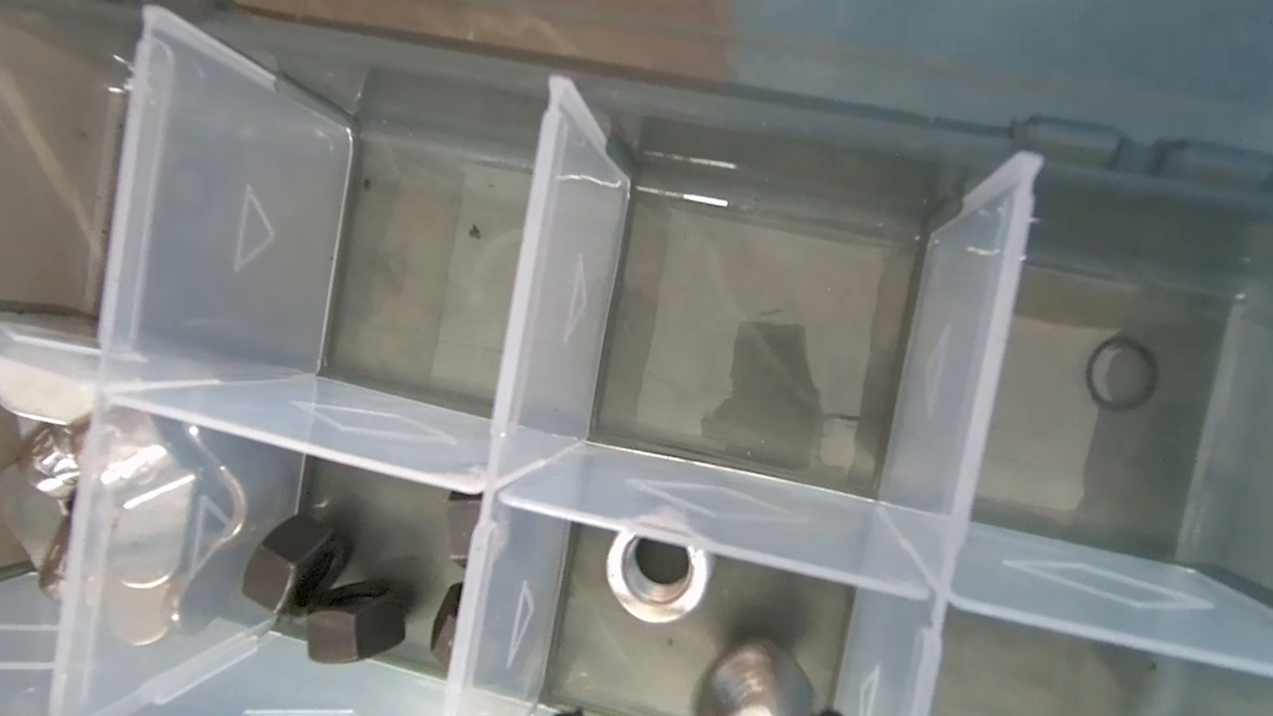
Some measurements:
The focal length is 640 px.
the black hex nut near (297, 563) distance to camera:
146 mm
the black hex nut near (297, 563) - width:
19 mm
